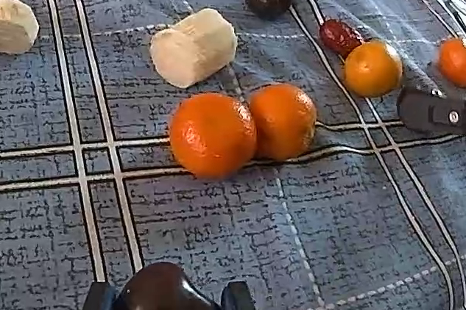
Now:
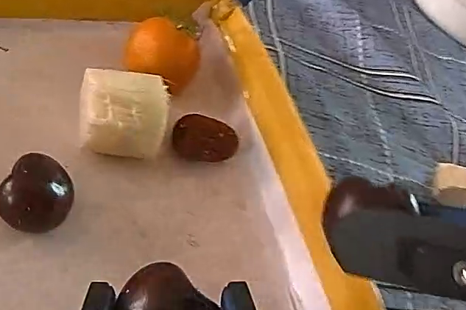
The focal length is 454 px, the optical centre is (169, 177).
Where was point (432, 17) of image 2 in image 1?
out of view
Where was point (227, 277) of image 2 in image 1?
out of view
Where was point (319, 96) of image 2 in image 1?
out of view
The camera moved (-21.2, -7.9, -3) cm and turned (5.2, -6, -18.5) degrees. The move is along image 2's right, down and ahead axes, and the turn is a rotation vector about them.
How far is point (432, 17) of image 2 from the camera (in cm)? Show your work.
Match in image 1: out of view, so can't triangulate
Depth by eye ≈ 36.2 cm
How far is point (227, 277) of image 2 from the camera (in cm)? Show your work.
Match in image 1: out of view, so can't triangulate
Depth by eye ≈ 18.0 cm
